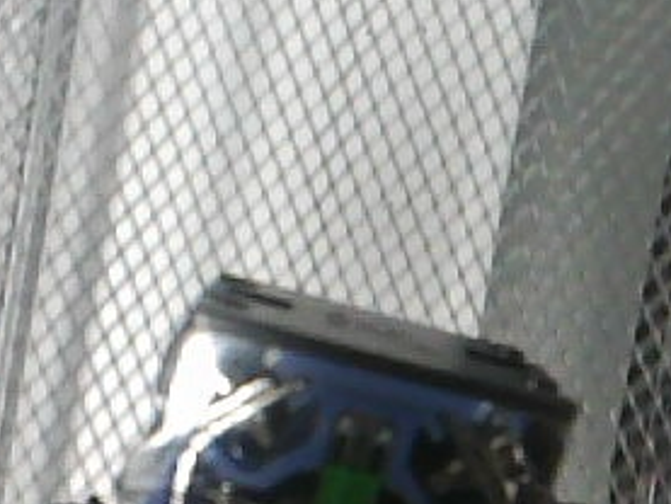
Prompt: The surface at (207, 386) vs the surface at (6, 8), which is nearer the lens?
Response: The surface at (207, 386)

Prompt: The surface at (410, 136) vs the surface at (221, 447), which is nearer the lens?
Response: The surface at (221, 447)

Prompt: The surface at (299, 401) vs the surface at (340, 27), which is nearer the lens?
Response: The surface at (299, 401)

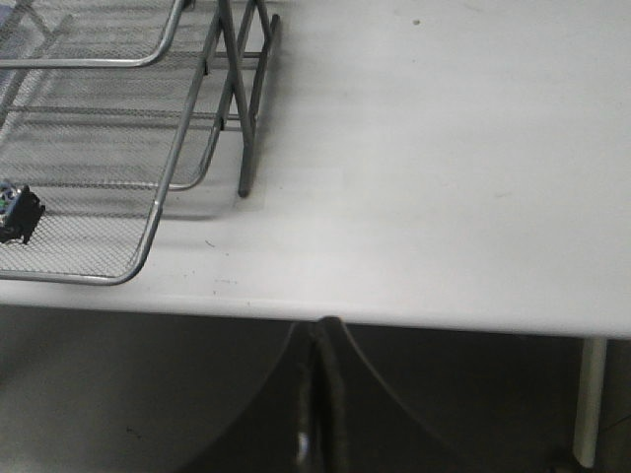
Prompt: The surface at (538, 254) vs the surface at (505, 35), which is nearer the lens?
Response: The surface at (538, 254)

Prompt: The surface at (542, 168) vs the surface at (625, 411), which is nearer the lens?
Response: The surface at (542, 168)

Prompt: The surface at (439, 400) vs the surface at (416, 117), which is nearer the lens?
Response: The surface at (416, 117)

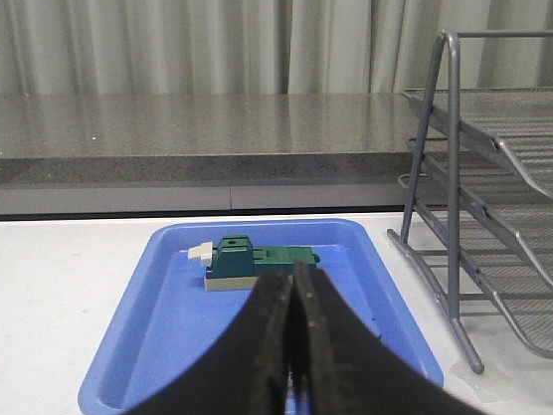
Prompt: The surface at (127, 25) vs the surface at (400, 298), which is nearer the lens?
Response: The surface at (400, 298)

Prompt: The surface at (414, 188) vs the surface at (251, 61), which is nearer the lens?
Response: The surface at (414, 188)

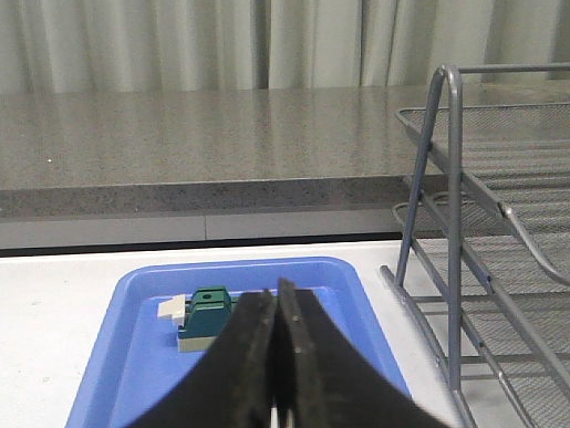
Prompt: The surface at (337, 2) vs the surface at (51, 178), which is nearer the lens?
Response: The surface at (51, 178)

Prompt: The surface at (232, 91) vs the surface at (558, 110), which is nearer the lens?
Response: The surface at (558, 110)

